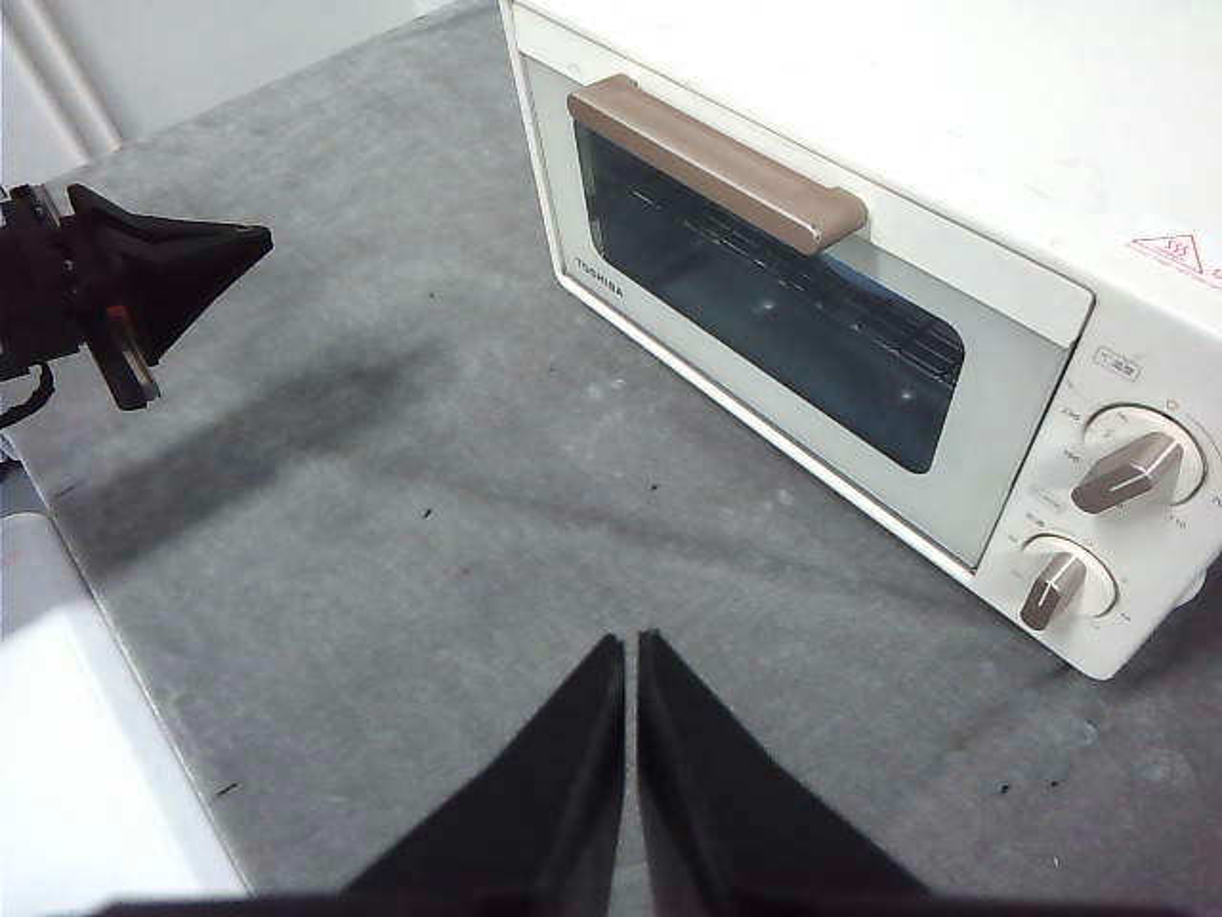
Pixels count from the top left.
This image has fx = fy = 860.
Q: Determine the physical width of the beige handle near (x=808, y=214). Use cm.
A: about 2 centimetres
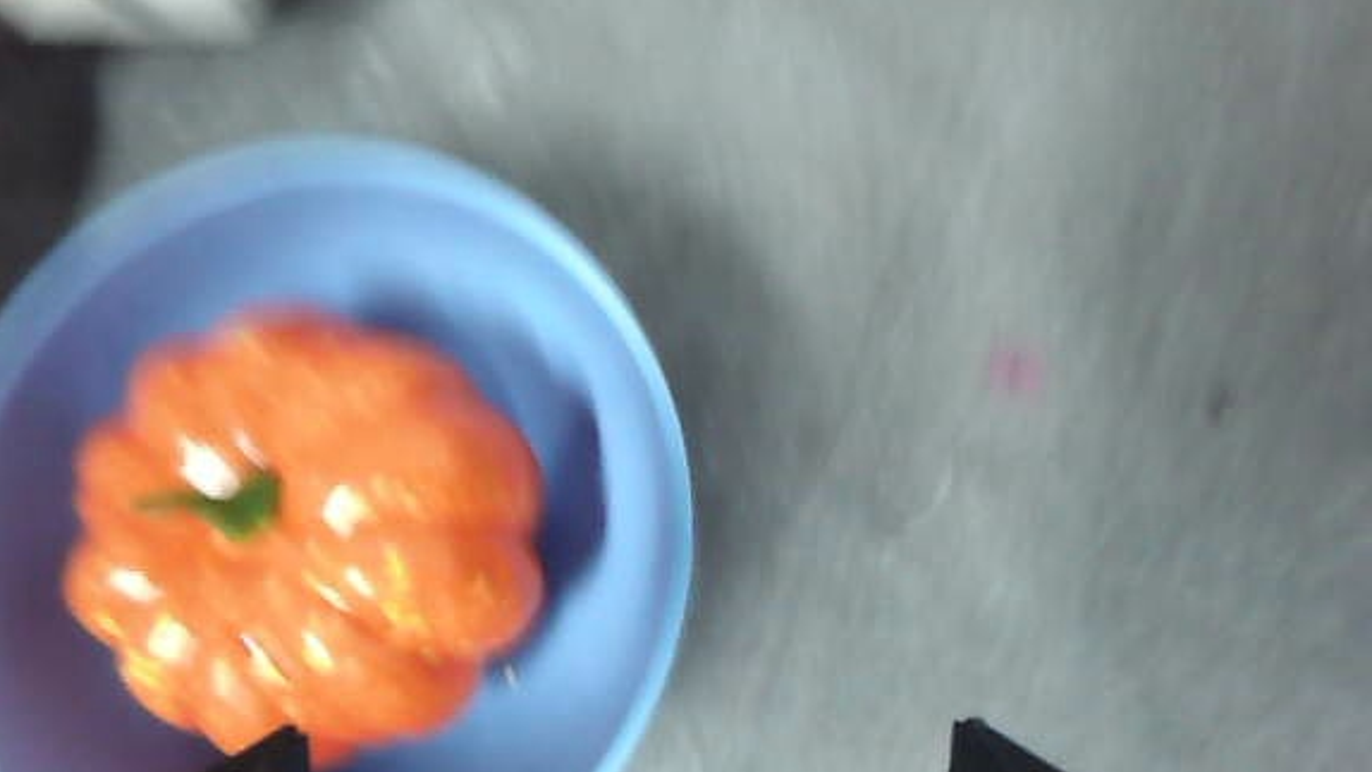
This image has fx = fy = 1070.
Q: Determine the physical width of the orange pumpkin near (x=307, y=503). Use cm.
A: about 8 centimetres
